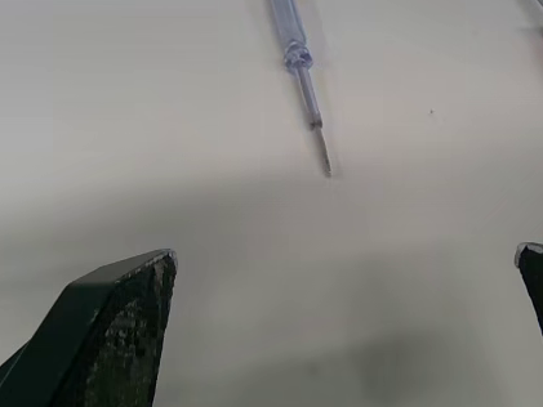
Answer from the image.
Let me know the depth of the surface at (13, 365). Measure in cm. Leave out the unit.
6.2
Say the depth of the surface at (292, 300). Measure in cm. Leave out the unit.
13.8
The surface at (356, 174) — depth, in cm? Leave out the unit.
17.1
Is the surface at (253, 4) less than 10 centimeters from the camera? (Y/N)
N
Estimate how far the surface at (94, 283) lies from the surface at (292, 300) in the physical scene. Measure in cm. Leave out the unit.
7.2
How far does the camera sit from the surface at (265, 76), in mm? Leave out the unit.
198
